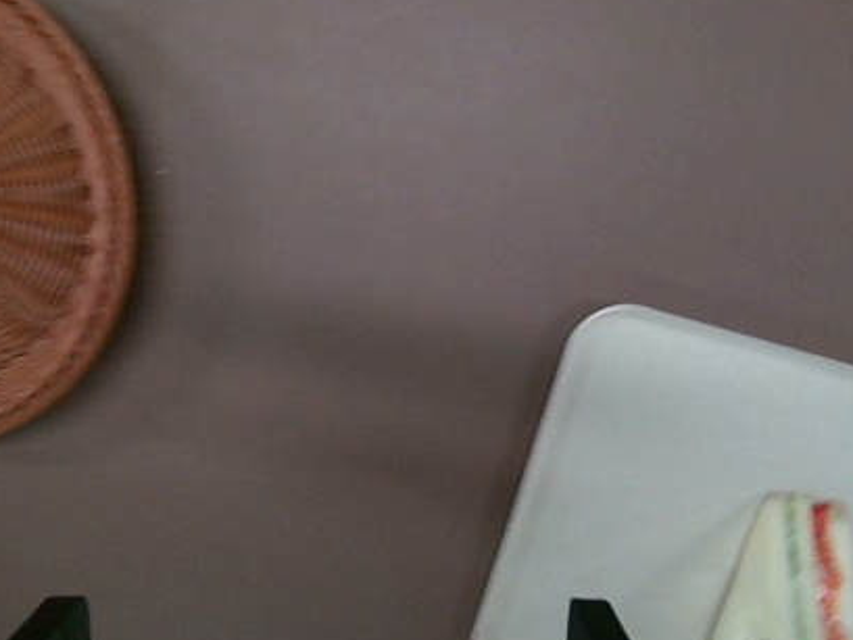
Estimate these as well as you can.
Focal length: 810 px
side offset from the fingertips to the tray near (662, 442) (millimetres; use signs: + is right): +180
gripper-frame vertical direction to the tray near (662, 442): down
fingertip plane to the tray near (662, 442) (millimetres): 333
